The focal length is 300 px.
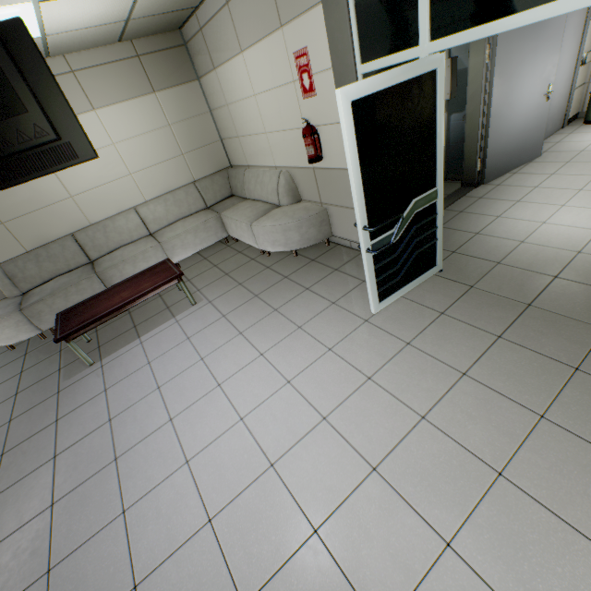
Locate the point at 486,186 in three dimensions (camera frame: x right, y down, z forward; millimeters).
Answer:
(3035, -1742, 4703)

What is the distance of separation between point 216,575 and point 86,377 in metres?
2.82

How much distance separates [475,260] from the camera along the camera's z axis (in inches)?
130

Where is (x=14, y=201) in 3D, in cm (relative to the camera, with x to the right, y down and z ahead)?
(-426, -142, 448)

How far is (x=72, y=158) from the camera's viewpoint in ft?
7.24

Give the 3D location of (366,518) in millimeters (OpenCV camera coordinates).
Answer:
(409, 1290, 1710)

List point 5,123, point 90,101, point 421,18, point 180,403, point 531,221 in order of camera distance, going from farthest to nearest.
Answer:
point 90,101, point 531,221, point 180,403, point 421,18, point 5,123

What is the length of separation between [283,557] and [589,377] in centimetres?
228

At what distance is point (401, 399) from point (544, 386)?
94 cm

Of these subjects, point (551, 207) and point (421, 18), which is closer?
point (421, 18)

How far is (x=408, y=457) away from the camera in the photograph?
190cm

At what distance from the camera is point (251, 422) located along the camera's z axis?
242 centimetres

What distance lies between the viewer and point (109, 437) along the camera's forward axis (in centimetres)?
270

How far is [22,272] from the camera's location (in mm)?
4641

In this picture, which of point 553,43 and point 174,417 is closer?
point 174,417

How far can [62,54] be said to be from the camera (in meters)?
4.21

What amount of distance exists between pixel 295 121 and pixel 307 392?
11.1 feet

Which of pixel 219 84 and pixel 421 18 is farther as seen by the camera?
pixel 219 84

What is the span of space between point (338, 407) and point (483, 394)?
40.7 inches

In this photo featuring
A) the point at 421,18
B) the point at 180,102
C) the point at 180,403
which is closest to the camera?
the point at 421,18

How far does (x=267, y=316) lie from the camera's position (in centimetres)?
352

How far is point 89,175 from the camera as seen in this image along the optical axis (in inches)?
192

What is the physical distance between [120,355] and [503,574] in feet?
13.0
